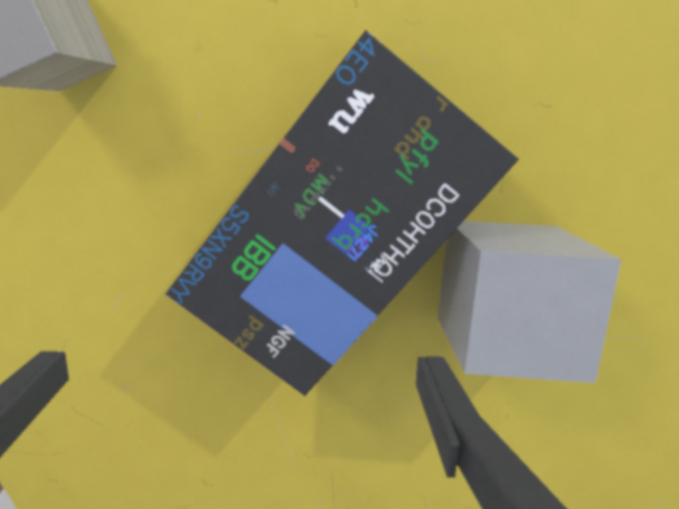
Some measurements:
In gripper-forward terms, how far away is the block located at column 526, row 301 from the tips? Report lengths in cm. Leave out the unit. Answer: 3.5
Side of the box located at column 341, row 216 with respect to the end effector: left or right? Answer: right
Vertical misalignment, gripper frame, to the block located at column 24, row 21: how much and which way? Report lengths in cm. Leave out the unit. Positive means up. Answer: 10.0
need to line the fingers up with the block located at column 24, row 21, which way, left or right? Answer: left
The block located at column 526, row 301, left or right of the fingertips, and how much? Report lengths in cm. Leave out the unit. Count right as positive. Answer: 9.6
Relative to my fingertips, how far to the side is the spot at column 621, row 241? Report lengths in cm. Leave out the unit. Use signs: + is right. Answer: 15.7
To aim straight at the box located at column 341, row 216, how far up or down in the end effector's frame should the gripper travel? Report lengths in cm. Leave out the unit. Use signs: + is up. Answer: 3.3
